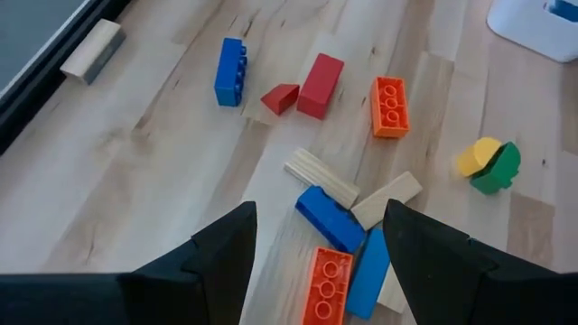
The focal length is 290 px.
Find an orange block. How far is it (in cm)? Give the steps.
Pixel: (331, 261)
Endpoints: (310, 285), (346, 291)
Size in pixels = sqrt((346 - 310)^2 + (291 - 285)^2) = 36 px
True size ≈ 3.1 cm
Distance from the camera = focal length * true size / size in pixels = 290 * 3.1 / 36 = 25.0 cm
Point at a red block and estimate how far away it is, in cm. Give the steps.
Pixel: (320, 84)
Endpoints: (308, 114), (330, 57)
Size in pixels = sqrt((330 - 308)^2 + (114 - 57)^2) = 61 px
True size ≈ 6.5 cm
Distance from the camera = focal length * true size / size in pixels = 290 * 6.5 / 61 = 30.9 cm
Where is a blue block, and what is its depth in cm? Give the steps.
Pixel: (336, 222)
Endpoints: (305, 192), (359, 246)
Size in pixels = sqrt((359 - 305)^2 + (246 - 192)^2) = 76 px
True size ≈ 6.4 cm
Distance from the camera = focal length * true size / size in pixels = 290 * 6.4 / 76 = 24.4 cm
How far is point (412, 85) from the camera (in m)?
0.351
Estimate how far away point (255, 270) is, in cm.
26.2
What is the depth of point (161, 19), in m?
0.351
